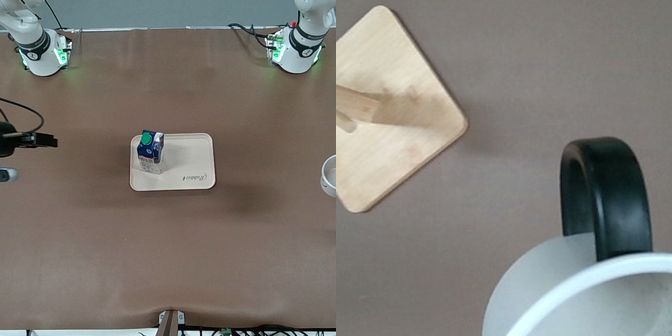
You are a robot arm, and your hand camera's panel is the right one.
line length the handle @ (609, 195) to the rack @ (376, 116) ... 44.6 cm.
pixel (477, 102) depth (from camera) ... 53.2 cm.
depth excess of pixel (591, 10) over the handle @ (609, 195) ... 36.7 cm.
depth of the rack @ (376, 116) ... 55.1 cm.
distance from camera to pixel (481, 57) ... 53.3 cm.
